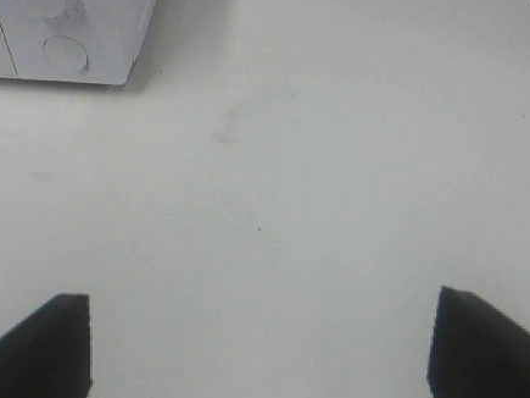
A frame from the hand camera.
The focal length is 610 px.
Looking through the camera, the round button located at x=65, y=54 is about 19.8 inches away.
Measured sideways from the fingers, the position of the round button located at x=65, y=54 is 6.0 inches to the left.
